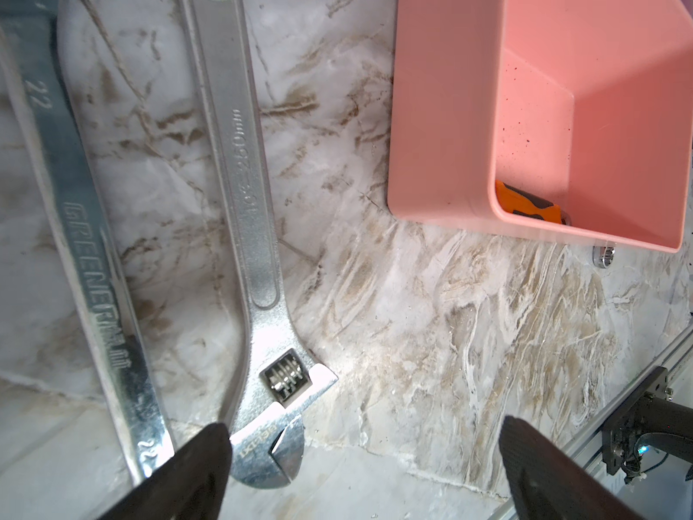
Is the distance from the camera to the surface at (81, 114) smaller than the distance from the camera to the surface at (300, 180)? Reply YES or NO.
YES

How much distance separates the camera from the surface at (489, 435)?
0.243 m

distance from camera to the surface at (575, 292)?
0.300 m

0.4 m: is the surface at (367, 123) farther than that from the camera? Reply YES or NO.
NO

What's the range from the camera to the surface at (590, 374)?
0.324 m

